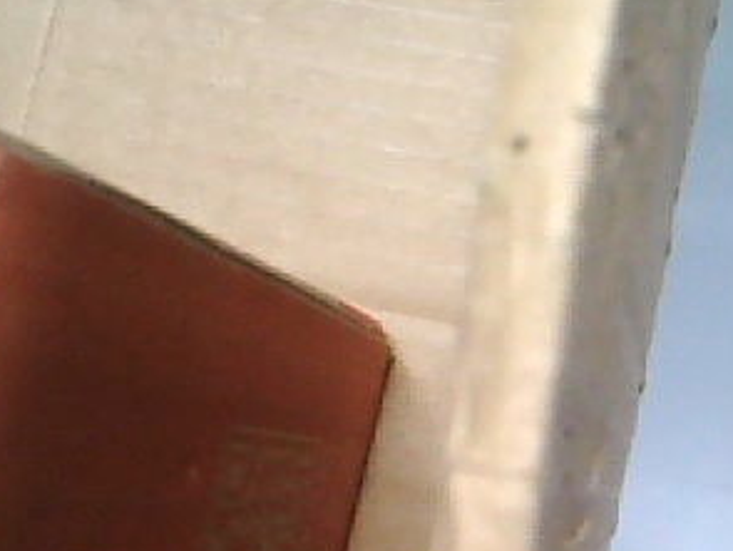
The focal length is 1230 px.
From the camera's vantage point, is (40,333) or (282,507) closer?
(40,333)

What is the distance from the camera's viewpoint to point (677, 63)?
145mm

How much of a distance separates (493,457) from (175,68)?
207 millimetres

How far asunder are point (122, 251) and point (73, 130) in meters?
0.148

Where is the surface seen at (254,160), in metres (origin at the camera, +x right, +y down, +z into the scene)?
(-0.025, -0.026, 0.283)

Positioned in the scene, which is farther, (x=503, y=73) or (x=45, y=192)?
(x=45, y=192)

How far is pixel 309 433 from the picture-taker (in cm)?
22.5

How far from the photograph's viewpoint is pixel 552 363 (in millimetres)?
103

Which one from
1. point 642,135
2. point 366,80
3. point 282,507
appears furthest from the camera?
point 366,80

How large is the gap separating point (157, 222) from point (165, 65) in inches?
5.43

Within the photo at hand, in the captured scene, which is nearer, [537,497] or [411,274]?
[537,497]

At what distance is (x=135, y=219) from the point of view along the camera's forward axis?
0.510 ft

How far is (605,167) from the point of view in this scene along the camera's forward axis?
0.360 ft

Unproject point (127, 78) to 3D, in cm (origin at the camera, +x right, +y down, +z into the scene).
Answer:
(-5.5, -4.5, 29.4)

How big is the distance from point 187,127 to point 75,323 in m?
0.147

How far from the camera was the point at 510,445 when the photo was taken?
10.2 centimetres

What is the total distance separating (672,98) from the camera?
146 millimetres

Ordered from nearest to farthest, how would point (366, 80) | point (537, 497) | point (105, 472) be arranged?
point (537, 497) → point (105, 472) → point (366, 80)

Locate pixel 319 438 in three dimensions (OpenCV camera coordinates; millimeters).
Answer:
(-9, 31, 231)

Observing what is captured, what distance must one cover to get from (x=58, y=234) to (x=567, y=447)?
0.065 metres

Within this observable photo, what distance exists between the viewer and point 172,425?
0.176 metres

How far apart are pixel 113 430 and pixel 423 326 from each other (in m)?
0.118

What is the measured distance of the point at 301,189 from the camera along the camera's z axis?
0.280m
